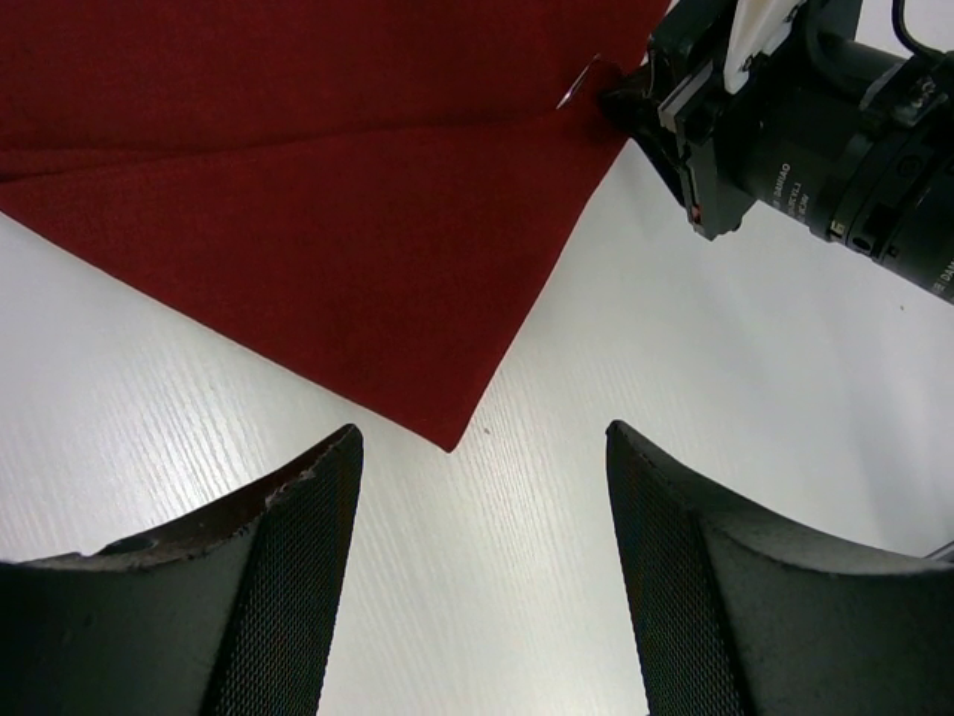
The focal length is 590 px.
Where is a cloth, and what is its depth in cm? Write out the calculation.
Position in the image: (349, 182)
Endpoints: (26, 224), (573, 224)
Apparent span = 573 - 26 = 547 px
Real span ~ 26.0 cm
Depth = focal length * real span / apparent span = 590 * 26.0 / 547 = 28.0 cm
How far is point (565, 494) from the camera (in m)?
0.34
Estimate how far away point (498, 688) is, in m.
0.33
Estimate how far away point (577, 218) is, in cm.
32.6
